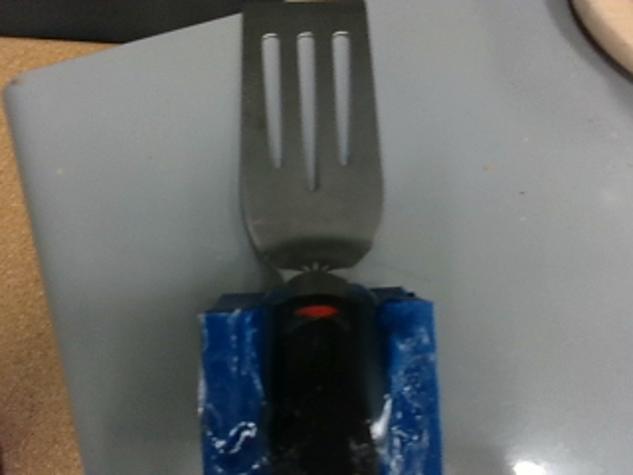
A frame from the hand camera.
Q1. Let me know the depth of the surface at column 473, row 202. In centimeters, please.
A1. approximately 18.3 cm

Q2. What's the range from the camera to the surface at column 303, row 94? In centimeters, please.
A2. approximately 19.2 cm

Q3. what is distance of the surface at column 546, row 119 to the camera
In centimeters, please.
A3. approximately 19.2 cm

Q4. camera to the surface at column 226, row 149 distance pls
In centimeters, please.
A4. approximately 18.6 cm

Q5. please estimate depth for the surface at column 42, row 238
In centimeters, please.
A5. approximately 18.0 cm

